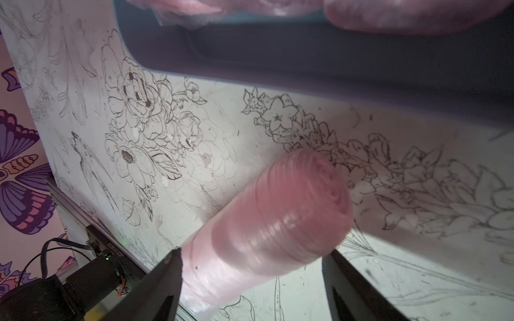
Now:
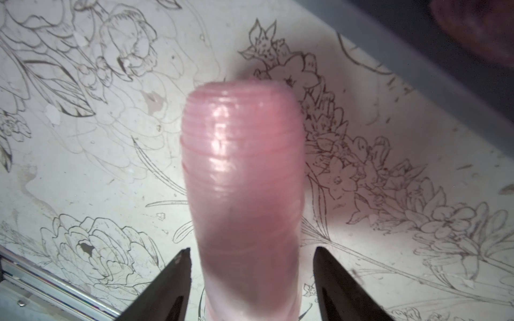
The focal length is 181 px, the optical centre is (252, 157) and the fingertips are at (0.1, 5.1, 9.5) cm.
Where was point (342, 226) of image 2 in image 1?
[380, 233]
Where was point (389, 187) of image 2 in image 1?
[410, 180]
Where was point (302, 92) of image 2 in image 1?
[289, 122]
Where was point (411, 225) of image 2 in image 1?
[471, 222]
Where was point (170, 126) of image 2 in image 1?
[217, 172]
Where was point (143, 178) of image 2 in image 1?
[211, 212]
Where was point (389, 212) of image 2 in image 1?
[428, 209]
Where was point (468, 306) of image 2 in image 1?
out of view
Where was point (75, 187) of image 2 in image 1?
[179, 226]
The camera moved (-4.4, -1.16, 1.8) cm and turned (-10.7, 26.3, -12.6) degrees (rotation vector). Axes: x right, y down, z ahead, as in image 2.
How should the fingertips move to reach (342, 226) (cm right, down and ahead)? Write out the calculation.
In image 1: (380, 233)
Lens distortion: small
Without the rotation = (380, 233) rotated by (10.7, -26.3, 12.6) degrees = (266, 199)
Parallax in x = 266 - 342 = -76 px
Pixels from centre = 266 - 252 = 14 px
Depth = (focal length × move right - pixels from centre × move ahead) / parallax = (181 × (-4.4) - 14 × 1.8) / (-76) = (-796.4 - 25.2) / (-76) = -821.6 / (-76) = 10.8 cm
Right of the camera ≈ 5.4 cm
Down from the camera ≈ 3.9 cm
From the fingertips = (right, down, depth) - fingertips = (5.4, 3.9, 10.8) - (0.1, 5.1, 9.5) = (5.3, -1.2, 1.3) cm
Between the fingers? no
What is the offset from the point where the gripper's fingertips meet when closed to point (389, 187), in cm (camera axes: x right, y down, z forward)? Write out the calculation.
In image 1: (410, 180)
Lens distortion: small
Without the rotation = (410, 180) rotated by (10.7, -26.3, 12.6) degrees = (296, 163)
Parallax in x = 296 - 389 = -93 px
Pixels from centre = 296 - 252 = 44 px
Depth = (focal length × move right - pixels from centre × move ahead) / parallax = (181 × (-4.4) - 44 × 1.8) / (-93) = (-796.4 - 79.2) / (-93) = -875.6 / (-93) = 9.4 cm
Right of the camera = (x - centre x) × depth / focal length = (389 - 252) × 9.4 / 181 = 7.1 cm
Down from the camera = (y - centre y) × depth / focal length = (187 - 157) × 9.4 / 181 = 1.6 cm
From the fingertips = (right, down, depth) - fingertips = (7.1, 1.6, 9.4) - (0.1, 5.1, 9.5) = (7.0, -3.5, -0.1) cm
Between the fingers? no
